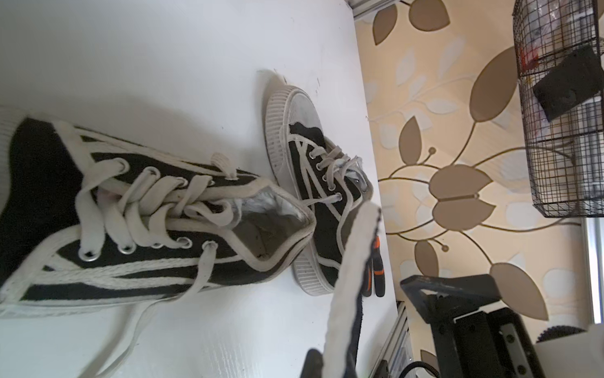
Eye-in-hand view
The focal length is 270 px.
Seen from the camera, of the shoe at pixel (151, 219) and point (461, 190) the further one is point (461, 190).
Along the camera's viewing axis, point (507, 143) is 555 mm out.
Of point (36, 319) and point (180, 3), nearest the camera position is point (36, 319).
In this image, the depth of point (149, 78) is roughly 230 mm.
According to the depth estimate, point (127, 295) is 158 mm from the camera.
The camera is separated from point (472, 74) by 580 mm.
